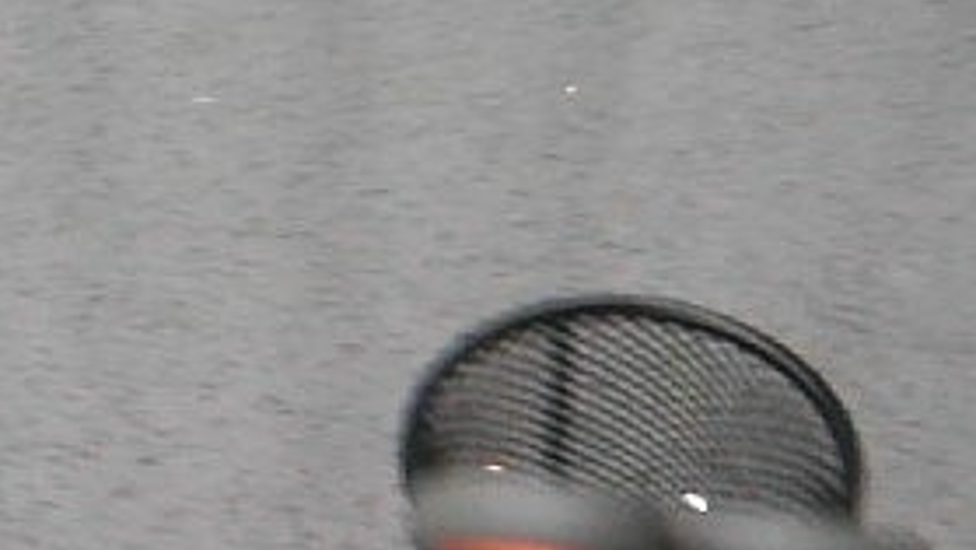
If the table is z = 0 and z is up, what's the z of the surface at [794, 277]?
Roughly 0.0 centimeters
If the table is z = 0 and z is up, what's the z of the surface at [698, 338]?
Roughly 9.1 centimeters
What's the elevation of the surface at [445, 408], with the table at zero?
Roughly 8.7 centimeters
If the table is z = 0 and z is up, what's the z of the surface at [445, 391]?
Roughly 9.0 centimeters
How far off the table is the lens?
Roughly 33.2 centimeters
